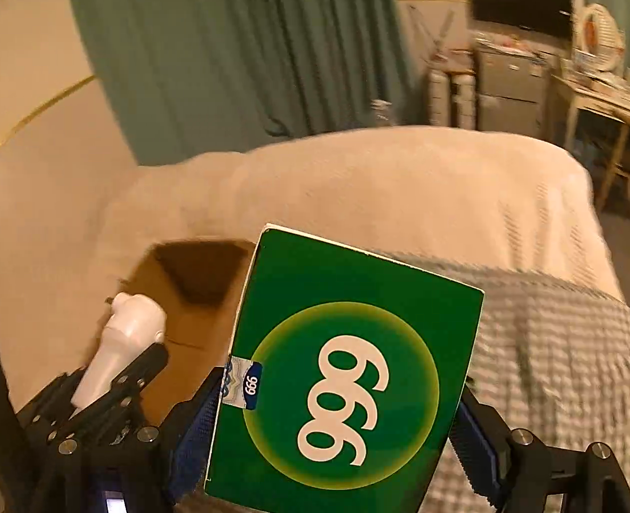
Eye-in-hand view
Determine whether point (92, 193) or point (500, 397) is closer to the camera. Point (500, 397) is nearer the lens.
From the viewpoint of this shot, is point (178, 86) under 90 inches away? Yes
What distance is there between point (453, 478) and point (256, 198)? About 23.8 inches apart.
